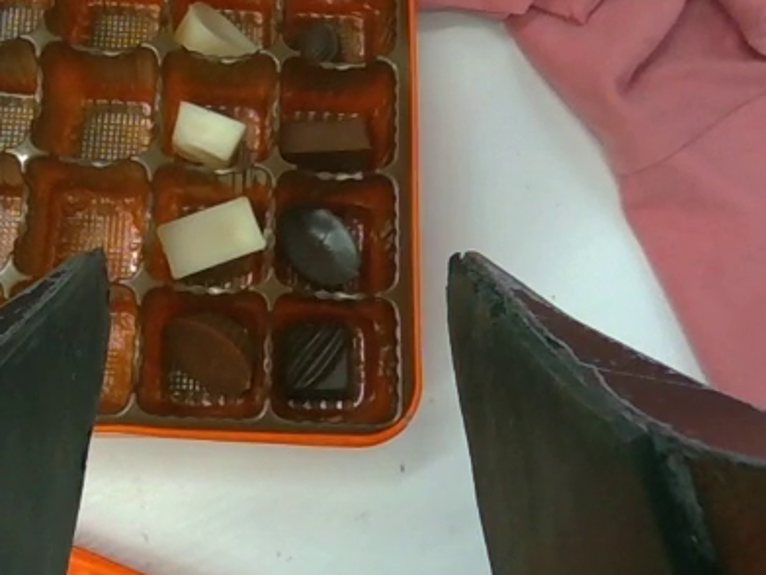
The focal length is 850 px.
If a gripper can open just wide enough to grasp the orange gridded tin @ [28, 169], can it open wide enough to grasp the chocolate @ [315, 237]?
Yes
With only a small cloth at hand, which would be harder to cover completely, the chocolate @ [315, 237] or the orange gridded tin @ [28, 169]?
The orange gridded tin
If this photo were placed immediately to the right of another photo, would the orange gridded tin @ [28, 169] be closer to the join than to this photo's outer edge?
Yes
